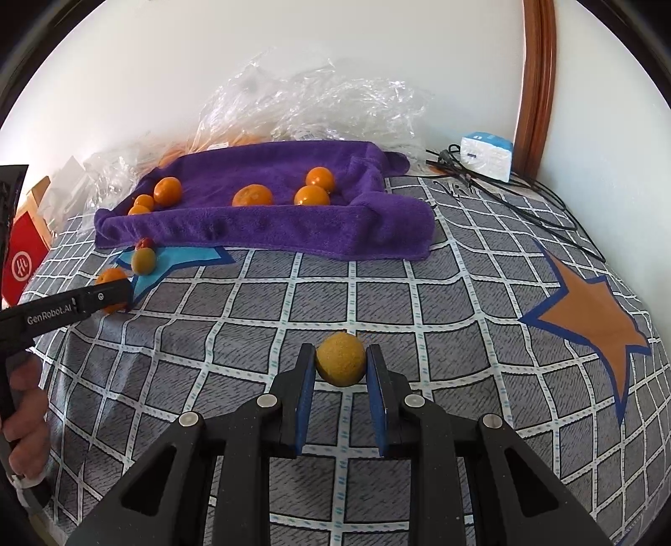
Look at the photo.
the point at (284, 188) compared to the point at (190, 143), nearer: The point at (284, 188)
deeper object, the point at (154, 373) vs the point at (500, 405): The point at (154, 373)
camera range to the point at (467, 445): 6.1 centimeters
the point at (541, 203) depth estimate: 29.1 centimeters
